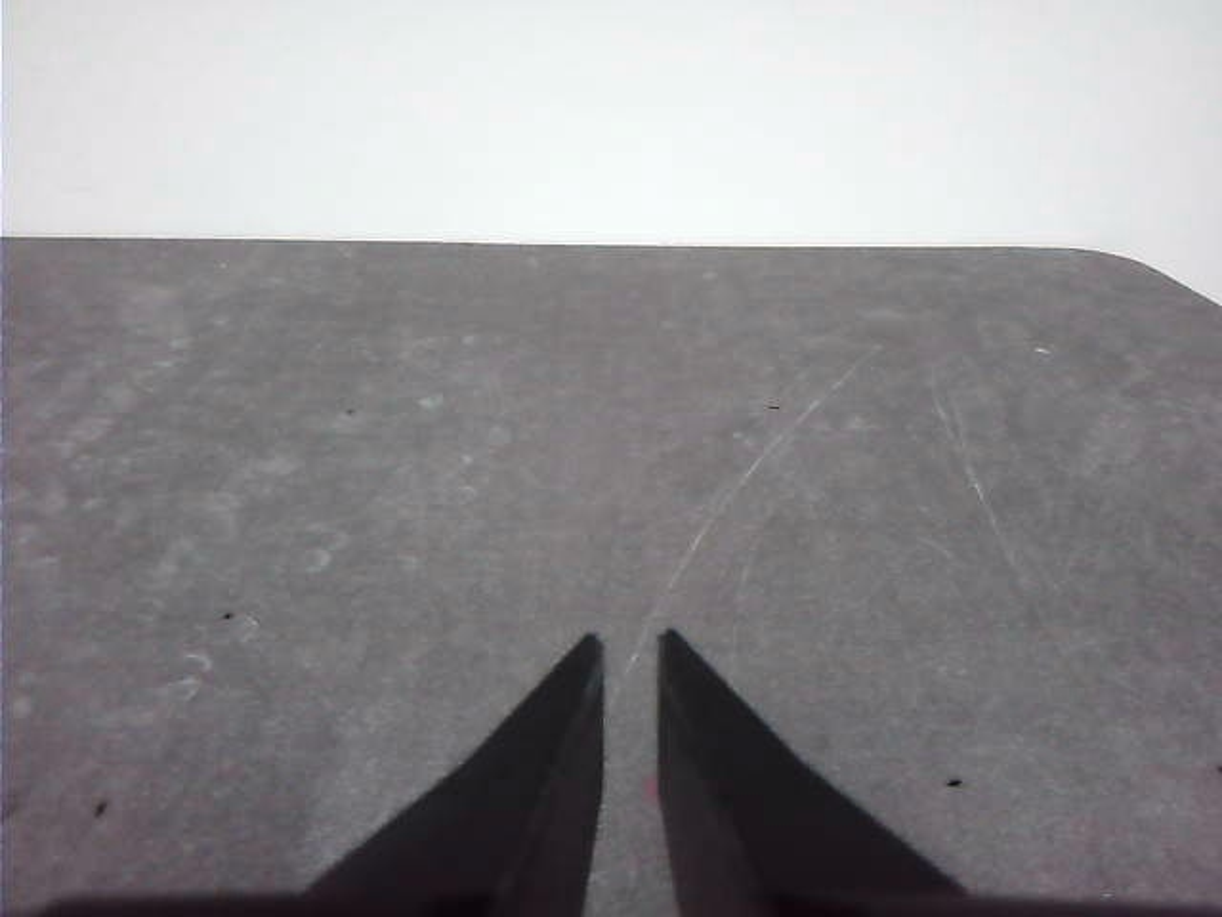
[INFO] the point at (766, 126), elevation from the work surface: 0.097 metres
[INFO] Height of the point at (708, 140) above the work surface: 0.086 metres
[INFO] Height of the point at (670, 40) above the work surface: 0.153 metres
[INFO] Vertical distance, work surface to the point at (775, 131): 0.094 metres
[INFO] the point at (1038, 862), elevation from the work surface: 0.000 metres
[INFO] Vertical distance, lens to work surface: 0.217 metres
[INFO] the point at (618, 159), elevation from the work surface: 0.070 metres
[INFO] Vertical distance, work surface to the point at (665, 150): 0.078 metres
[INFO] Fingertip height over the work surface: 0.128 metres
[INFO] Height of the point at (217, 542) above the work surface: 0.000 metres
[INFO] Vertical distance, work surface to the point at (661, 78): 0.128 metres
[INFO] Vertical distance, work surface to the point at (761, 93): 0.120 metres
